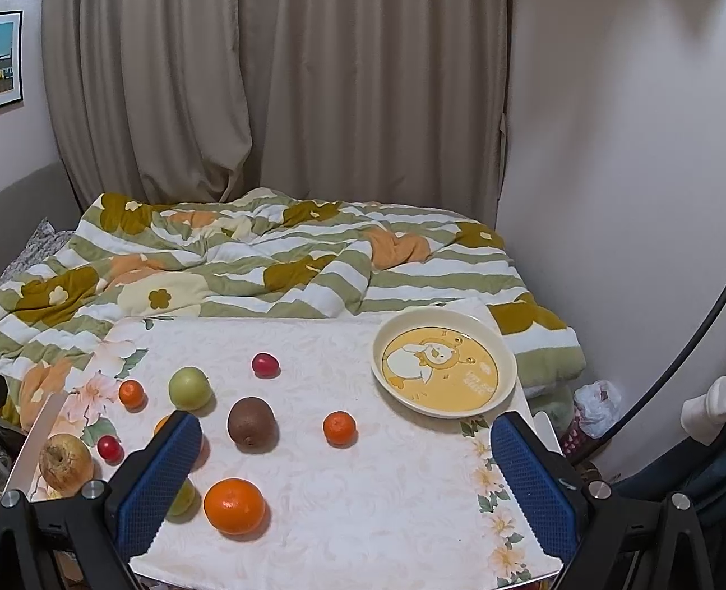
Looking at this photo, what's the depth of pixel (108, 353) (centimeters)? Round it.

44

How far back from the lens is pixel (406, 127) (centimeters)? Round it.

138

Along the viewing direction, how far away is pixel (280, 248) (centimeters)? Round it.

109

